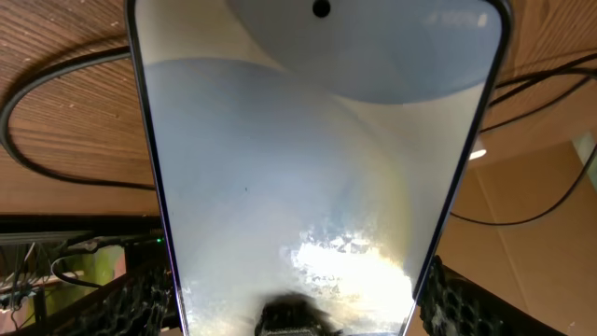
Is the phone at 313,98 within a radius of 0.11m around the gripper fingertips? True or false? True.
